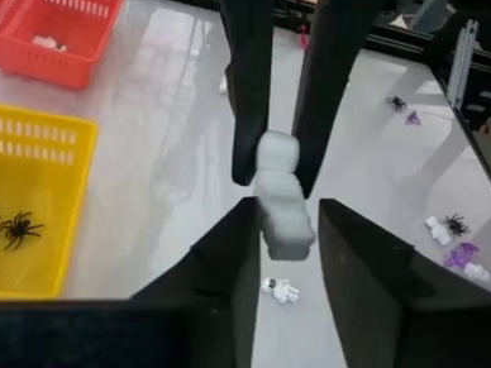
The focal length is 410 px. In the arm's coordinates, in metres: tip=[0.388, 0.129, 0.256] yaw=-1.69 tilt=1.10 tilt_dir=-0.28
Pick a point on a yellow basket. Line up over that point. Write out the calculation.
Yellow basket: at (4, 154)
Where the gripper would land: (292, 215)
Gap right in the picture ≈ -0.163 m
Gap up in the picture ≈ 0.170 m
Picture right, in the arm's axes = (cos(yaw), sin(yaw)) = (cos(-1.69), sin(-1.69)) = (-0.119, -0.993)
Picture up, in the arm's axes = (-sin(yaw), cos(yaw)) = (0.993, -0.119)
Move = gap right × picture right + gap up × picture up = -0.163 × (-0.119, -0.993) + 0.170 × (0.993, -0.119) = (0.188, 0.142) m
Target = tip + move = (0.388, 0.129) + (0.188, 0.142) = (0.576, 0.271) m
Distance to move = √(0.188² + 0.142²) = 0.236 m
Lined up before the move (within 0.02 m)? 0.236 ≥ 0.02, so no
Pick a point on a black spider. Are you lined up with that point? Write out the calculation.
Black spider: at (18, 228)
Where the gripper would land: (292, 215)
Gap right in the picture ≈ -0.130 m
Gap up in the picture ≈ 0.107 m, ignoring height (the point only appears below the landing spot because of the viewpoint)
Picture right, in the arm's axes = (cos(yaw), sin(yaw)) = (cos(-1.69), sin(-1.69)) = (-0.119, -0.993)
Picture up, in the arm's axes = (-sin(yaw), cos(yaw)) = (0.993, -0.119)
Move = gap right × picture right + gap up × picture up = -0.130 × (-0.119, -0.993) + 0.107 × (0.993, -0.119) = (0.122, 0.116) m
Target = tip + move = (0.388, 0.129) + (0.122, 0.116) = (0.510, 0.245) m
Distance to move = √(0.122² + 0.116²) = 0.168 m
Lined up (within 0.02 m)? 0.168 ≥ 0.02, so no
